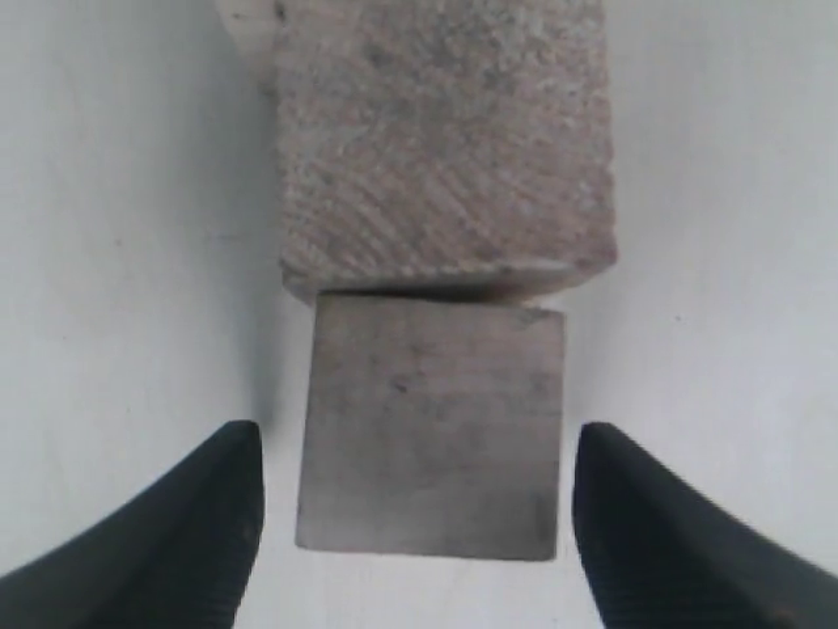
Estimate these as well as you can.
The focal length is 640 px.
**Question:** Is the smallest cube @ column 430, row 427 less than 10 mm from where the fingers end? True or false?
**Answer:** False

